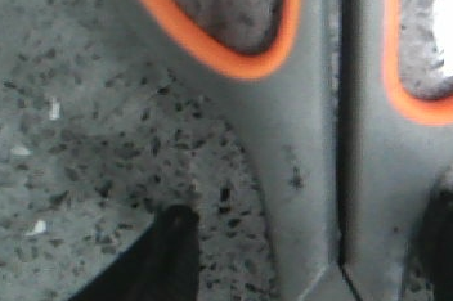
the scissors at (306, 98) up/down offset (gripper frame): 3 centimeters up
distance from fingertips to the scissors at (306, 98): 3 centimeters
